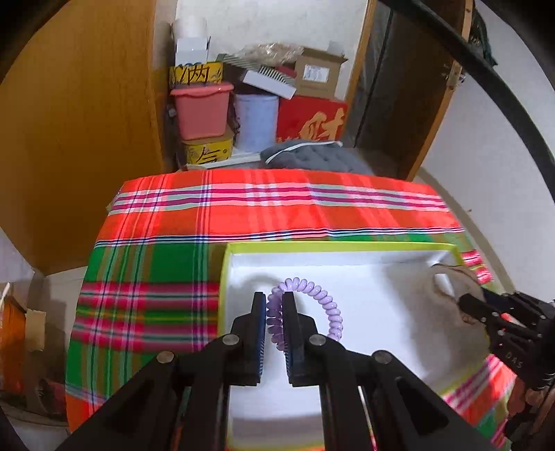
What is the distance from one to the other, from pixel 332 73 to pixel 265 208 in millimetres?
955

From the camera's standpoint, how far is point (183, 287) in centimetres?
17.1

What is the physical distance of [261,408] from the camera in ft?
0.380

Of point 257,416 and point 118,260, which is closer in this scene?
point 257,416

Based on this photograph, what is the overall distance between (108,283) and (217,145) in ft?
2.308

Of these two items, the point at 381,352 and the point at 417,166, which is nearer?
the point at 381,352

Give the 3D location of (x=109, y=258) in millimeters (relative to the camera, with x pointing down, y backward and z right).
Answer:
(17, -173, -174)

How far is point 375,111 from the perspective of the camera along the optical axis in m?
1.405

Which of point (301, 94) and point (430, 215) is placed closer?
point (430, 215)

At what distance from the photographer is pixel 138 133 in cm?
39.6

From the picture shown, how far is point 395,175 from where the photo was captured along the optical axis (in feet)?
4.939

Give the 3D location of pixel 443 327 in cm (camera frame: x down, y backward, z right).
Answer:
(9.4, -16.7, 18.4)

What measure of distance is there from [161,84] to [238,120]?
0.389 meters

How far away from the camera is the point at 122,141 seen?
386 millimetres

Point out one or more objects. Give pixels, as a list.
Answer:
- lilac spiral hair tie (312, 295)

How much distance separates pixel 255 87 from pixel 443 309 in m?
0.874

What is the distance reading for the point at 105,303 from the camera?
0.144 metres

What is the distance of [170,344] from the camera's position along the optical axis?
5.43 inches
